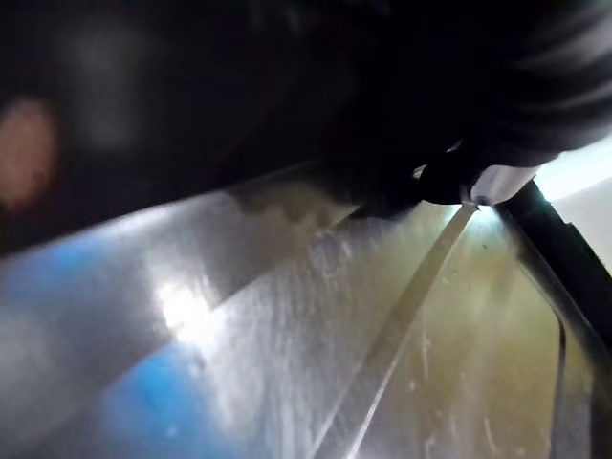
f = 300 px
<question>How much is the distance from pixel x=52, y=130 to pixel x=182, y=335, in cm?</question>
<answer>roughly 6.0 cm</answer>
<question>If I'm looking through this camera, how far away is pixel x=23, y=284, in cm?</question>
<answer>roughly 6.5 cm</answer>
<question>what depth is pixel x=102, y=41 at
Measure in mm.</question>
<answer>roughly 79 mm</answer>
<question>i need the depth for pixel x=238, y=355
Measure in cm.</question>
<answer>roughly 8.5 cm</answer>
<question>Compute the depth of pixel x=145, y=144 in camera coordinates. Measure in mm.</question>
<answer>roughly 90 mm</answer>
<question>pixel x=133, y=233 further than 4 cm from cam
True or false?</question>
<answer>true</answer>
